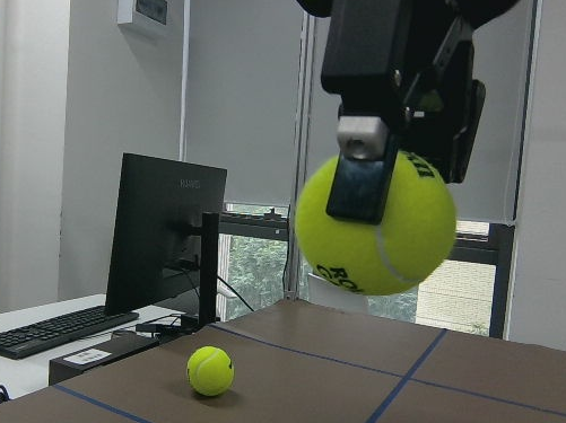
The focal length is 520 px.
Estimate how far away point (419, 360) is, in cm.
95.7
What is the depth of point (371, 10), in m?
0.184
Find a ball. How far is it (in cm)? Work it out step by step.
Pixel: (382, 258)
Edges: (296, 231), (455, 218)
Apparent size = √((455 − 296)² + (231 − 218)²) = 160 px
Real size ≈ 6.4 cm
Depth = focal length × real size / apparent size = 520 × 6.4 / 160 = 20.8 cm
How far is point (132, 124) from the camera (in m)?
2.681
